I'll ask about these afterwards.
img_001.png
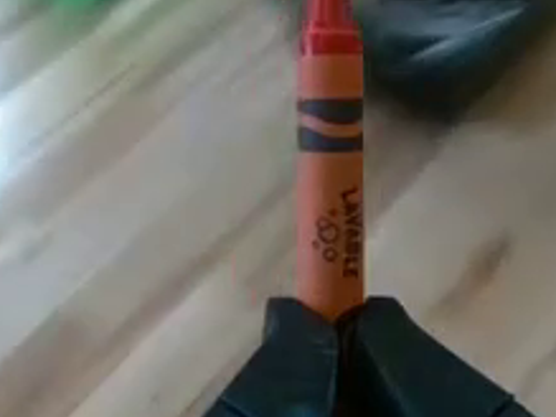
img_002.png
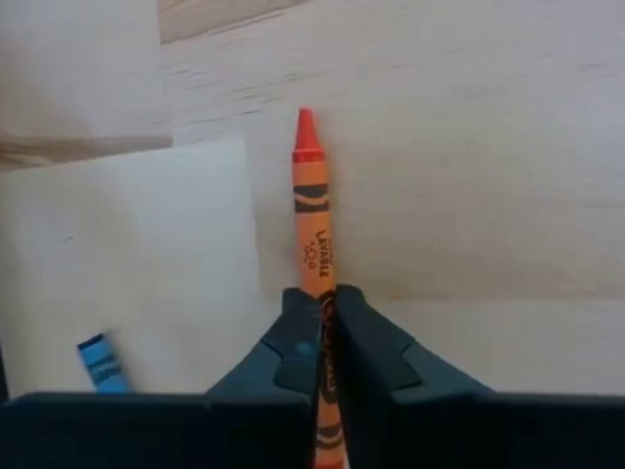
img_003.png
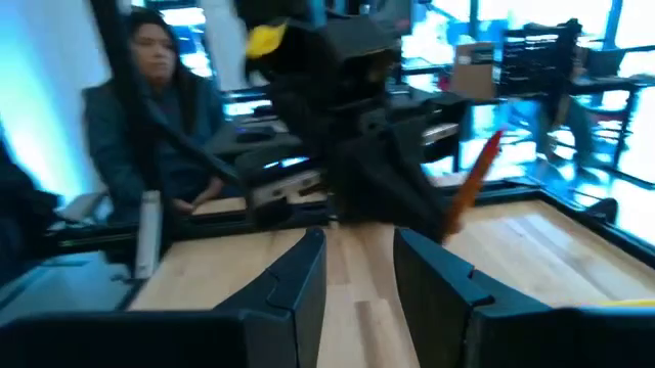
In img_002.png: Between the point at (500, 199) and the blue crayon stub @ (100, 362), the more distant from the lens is the blue crayon stub @ (100, 362).
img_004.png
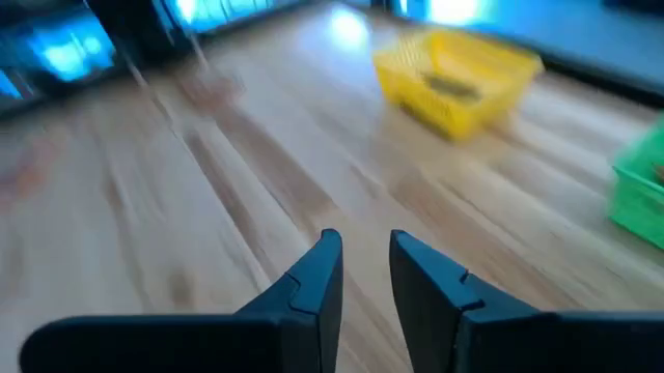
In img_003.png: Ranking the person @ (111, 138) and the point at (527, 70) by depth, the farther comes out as the point at (527, 70).
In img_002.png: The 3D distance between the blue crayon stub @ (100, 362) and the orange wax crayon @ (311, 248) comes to 0.080 m.
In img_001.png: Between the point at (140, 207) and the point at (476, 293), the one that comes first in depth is the point at (476, 293).
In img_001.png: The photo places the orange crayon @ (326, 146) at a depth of 0.099 m.
